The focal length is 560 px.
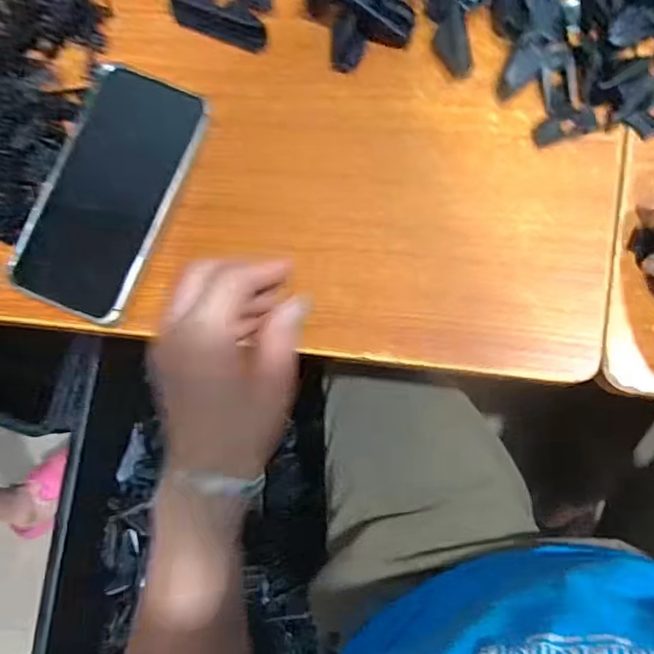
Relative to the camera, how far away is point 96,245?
0.405 m

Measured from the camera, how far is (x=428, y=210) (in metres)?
0.382

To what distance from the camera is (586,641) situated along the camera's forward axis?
0.231 m

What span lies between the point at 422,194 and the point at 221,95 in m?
0.155

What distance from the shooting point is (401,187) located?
1.278ft

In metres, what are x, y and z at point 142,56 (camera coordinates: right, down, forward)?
(-0.123, -0.183, 0.441)

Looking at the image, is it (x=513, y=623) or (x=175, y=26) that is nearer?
(x=513, y=623)

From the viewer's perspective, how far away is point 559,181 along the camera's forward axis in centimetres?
36.5

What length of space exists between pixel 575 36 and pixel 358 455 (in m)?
0.361

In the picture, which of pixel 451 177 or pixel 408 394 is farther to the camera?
pixel 408 394

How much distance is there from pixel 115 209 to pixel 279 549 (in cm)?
48.9

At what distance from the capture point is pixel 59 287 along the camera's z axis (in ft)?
1.331

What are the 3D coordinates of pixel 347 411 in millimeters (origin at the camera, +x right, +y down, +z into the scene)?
(22, 81, 515)

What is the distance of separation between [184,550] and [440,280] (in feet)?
0.743

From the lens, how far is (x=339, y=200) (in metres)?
0.398

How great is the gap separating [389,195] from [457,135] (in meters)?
0.060

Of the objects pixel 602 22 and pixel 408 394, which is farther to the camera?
pixel 408 394

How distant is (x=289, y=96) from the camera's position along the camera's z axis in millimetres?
416

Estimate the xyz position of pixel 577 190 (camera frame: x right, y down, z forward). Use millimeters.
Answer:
(166, -88, 361)

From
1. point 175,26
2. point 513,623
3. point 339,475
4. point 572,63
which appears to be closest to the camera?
point 513,623

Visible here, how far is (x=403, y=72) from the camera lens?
40.0cm

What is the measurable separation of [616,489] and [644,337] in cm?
22.1

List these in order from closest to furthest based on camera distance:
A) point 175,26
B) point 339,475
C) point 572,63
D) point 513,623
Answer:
point 513,623 < point 572,63 < point 175,26 < point 339,475
